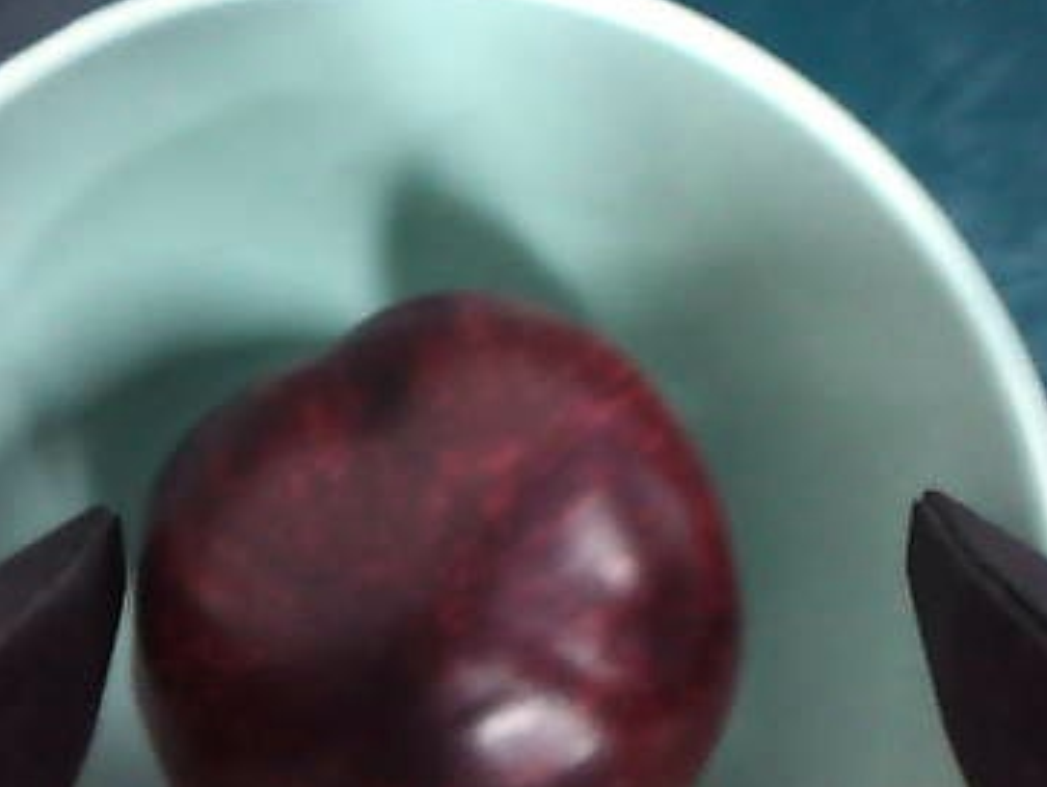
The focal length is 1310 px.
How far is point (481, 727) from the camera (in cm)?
10.8
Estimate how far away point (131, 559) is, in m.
0.151
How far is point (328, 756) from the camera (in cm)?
10.9
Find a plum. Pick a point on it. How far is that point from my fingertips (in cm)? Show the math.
Where the fingertips would meet: at (532, 537), depth ≈ 12.3 cm
Plum: at (438, 597), depth ≈ 11.1 cm
Ahead = object depth - fingertip depth = 11.1 - 12.3 = -1.2 cm
Right of the fingertips ≈ -0.8 cm
Down from the fingertips ≈ 0.2 cm
Total distance = √(ahead² + right² + down²) = √((-1.2)² + (-0.8)² + 0.2²) = 1.5 cm
